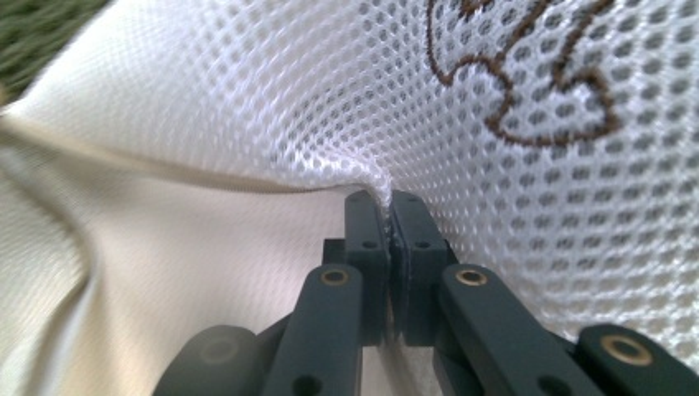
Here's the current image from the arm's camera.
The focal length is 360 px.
<question>Let me know the depth of the point at column 267, row 261. (in cm) Round it.</question>
<answer>12 centimetres</answer>
<question>From the viewpoint of this shot, is the point at column 366, row 215 under 20 centimetres away? Answer yes or no.</question>
<answer>yes</answer>
<question>From where the camera sits, does the point at column 309, row 190 lie nearer than the point at column 142, row 226? Answer yes or no.</question>
<answer>yes</answer>
<question>Does the gap between the lens and the point at column 439, row 350 exceed 6 centimetres? Answer yes or no.</question>
<answer>yes</answer>
<question>How far off is the point at column 312, row 241 from whoever took this picture? (in cm) Round it.</question>
<answer>12 centimetres</answer>
<question>From the camera, how far is the point at column 429, row 117? (in cm) Round it.</question>
<answer>9 centimetres</answer>
